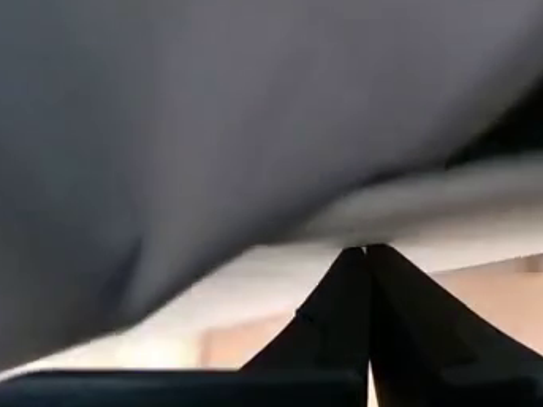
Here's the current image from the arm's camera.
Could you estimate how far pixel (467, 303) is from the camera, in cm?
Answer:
24.0 centimeters.
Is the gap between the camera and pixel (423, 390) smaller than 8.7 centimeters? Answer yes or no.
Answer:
Yes.
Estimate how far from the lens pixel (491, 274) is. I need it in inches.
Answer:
9.3 inches.
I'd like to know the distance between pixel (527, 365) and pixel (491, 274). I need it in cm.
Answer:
19.2 centimeters.
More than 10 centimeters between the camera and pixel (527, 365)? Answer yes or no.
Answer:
No.
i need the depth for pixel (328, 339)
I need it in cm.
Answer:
6.5 centimeters.
